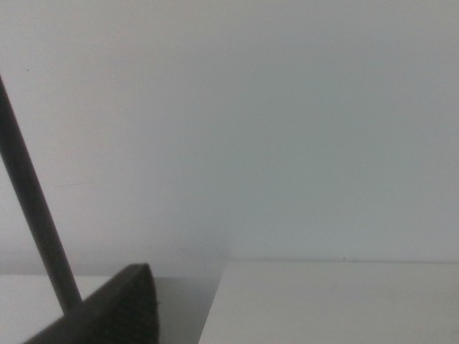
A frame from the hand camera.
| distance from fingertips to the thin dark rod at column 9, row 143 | 33.0cm |
